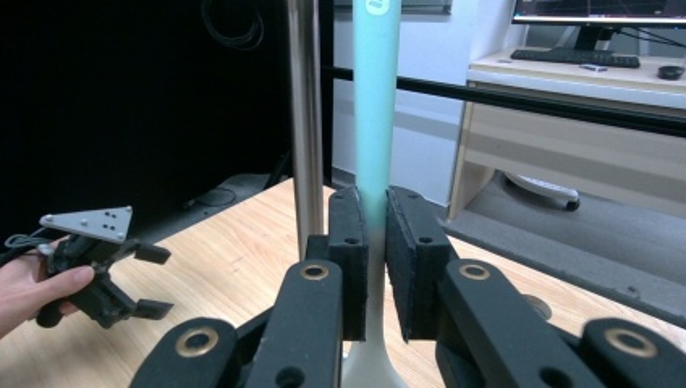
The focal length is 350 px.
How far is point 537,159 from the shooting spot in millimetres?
1352

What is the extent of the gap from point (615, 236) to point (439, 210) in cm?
78.6

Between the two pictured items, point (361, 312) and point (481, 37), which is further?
point (481, 37)

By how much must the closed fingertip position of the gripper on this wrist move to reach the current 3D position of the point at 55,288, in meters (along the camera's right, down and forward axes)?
(-0.295, 0.089, 0.236)

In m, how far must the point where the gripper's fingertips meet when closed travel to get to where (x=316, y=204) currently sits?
0.12

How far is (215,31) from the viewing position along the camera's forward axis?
4.696ft

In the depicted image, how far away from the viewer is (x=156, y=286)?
52.2 cm

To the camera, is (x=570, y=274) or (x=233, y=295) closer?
(x=233, y=295)

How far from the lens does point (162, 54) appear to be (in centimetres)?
137.6

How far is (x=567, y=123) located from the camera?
1241 mm

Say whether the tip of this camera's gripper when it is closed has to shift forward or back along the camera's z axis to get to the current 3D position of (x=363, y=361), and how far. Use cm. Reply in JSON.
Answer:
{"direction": "forward", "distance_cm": 1.8}

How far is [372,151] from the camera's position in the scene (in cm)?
9.4

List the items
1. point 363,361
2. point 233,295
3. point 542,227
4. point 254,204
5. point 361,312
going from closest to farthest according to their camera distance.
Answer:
point 361,312 → point 363,361 → point 233,295 → point 254,204 → point 542,227

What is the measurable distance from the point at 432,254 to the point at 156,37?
62.26 inches

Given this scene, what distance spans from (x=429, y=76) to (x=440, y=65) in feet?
0.23

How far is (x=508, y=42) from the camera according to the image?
1626 mm

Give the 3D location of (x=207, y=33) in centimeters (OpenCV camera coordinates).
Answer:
(-57.0, -68.1, 148.2)

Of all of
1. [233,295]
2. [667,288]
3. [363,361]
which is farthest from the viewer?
[667,288]

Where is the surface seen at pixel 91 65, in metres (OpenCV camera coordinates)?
(-0.872, -0.446, 1.212)

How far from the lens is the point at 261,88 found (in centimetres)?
177.8

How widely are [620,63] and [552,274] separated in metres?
0.81

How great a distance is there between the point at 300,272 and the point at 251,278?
50.0cm

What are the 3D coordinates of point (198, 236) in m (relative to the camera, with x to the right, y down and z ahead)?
(-0.259, 0.078, 0.631)

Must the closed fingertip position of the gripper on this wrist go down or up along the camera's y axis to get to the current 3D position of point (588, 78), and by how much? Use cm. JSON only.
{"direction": "up", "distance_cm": 38.0}

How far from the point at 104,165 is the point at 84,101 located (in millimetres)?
251

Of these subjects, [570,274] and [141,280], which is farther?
[570,274]

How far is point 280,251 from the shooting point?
59.7 centimetres
